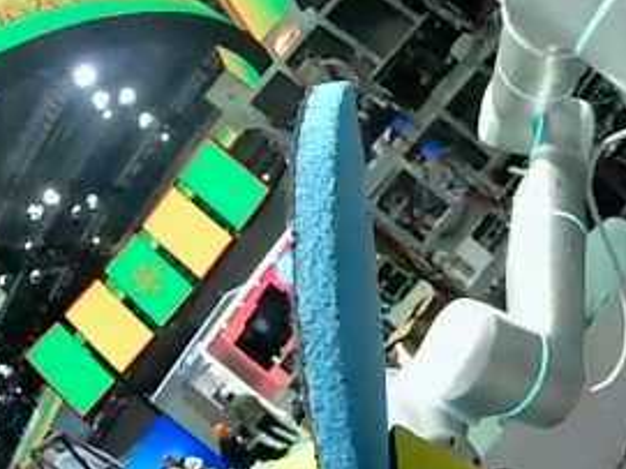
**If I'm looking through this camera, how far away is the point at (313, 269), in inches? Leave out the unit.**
2.7

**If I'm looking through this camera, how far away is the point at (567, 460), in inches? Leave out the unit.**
26.0

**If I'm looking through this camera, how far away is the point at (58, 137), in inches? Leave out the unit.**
216.1

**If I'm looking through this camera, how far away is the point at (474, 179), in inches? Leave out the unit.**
89.9

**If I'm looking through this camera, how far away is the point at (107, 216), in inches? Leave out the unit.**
291.2

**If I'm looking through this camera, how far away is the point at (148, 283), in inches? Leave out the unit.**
291.3

